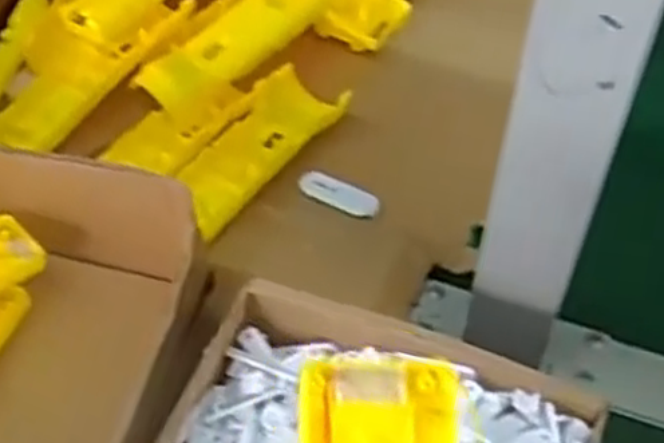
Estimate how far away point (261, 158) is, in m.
0.551
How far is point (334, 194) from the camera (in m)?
0.551
